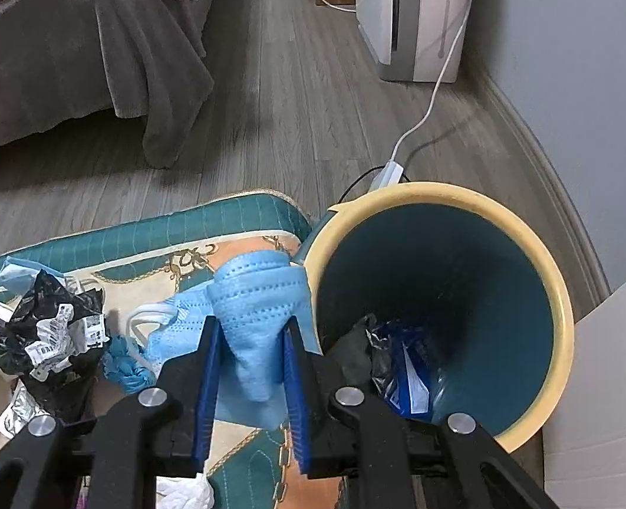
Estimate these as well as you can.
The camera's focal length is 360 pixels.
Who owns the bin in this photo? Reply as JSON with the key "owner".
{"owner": "cannot be told from the photo"}
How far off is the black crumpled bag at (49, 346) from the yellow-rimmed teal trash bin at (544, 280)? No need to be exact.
About 452 mm
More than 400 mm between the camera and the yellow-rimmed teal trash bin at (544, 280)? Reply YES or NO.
NO
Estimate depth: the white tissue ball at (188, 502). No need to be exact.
About 208 mm
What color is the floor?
The floor is grey.
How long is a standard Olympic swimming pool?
A standard Olympic swimming pool is 50 metres long.
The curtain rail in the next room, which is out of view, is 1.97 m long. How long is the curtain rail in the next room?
The curtain rail is 1.97 m long.
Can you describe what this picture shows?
A black gripper with blue-lined jaws holds a light blue face mask beside an open bin, with more litter lying on a patterned cloth and a grey wood-look floor behind.
